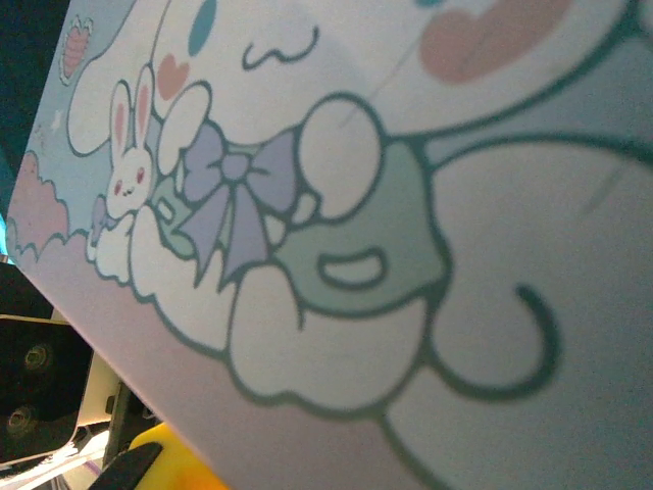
The z-distance from the camera to the surface at (459, 440) is 2.0 in.
The estimated depth of the surface at (305, 428) from the camera is 2.3 in.
The photo places the surface at (238, 422) at a depth of 2.5 in.
The estimated depth of the surface at (330, 403) from the camera is 2.3 in.
The surface at (315, 444) has a depth from the camera of 2.3 in.
As far as I can tell, the surface at (316, 452) is 2.3 in from the camera.
The camera is separated from the surface at (321, 430) by 2.3 in.
